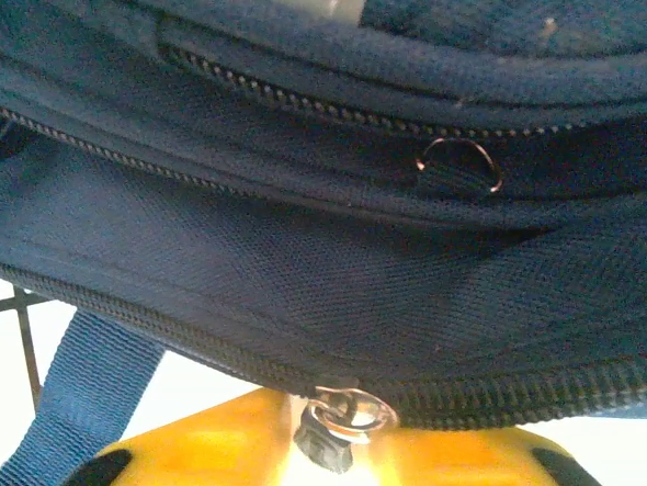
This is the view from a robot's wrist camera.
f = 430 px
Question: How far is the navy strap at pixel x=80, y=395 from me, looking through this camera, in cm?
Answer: Approximately 11.1 cm

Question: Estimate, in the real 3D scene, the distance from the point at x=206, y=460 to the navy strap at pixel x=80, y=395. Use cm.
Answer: Approximately 6.1 cm

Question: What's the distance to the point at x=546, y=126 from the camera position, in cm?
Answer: Approximately 6.3 cm

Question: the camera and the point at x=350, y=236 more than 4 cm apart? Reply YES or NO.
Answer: YES

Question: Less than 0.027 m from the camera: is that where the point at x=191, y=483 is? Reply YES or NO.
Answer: NO

